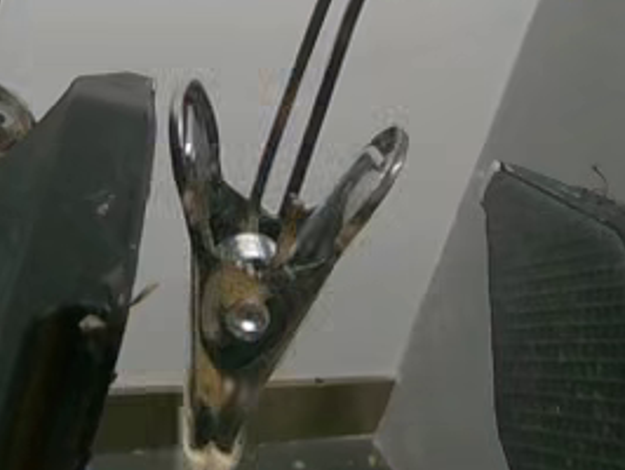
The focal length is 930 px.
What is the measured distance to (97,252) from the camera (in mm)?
70

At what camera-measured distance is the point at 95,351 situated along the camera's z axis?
0.066 metres

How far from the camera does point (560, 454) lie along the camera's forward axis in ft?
0.270

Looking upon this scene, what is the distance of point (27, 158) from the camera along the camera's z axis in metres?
0.079

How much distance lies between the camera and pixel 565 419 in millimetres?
83

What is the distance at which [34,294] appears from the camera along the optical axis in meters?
0.065

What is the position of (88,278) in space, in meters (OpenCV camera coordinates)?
(-0.016, 0.003, 0.068)

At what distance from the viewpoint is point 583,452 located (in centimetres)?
7.9

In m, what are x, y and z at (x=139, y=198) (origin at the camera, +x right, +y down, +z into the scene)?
(-0.015, -0.003, 0.077)

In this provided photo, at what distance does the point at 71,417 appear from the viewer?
67 millimetres

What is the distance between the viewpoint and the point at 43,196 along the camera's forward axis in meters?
0.073
